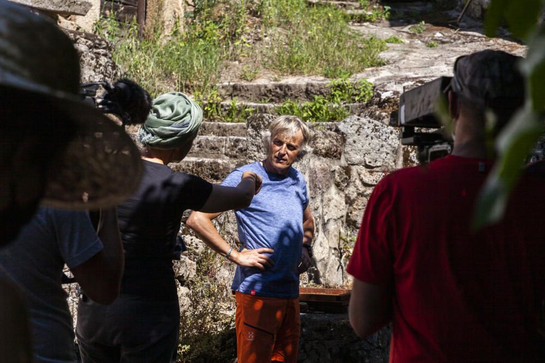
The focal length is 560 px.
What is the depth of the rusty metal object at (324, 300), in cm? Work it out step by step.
Endpoints: (299, 299), (349, 301)
Physical span ≈ 36.6 cm
Span in the image = sqrt((349 - 299)^2 + (301 - 299)^2) = 50 px
Distance = focal length * physical span / span in the image = 560 * 36.6 / 50 = 409.9 cm
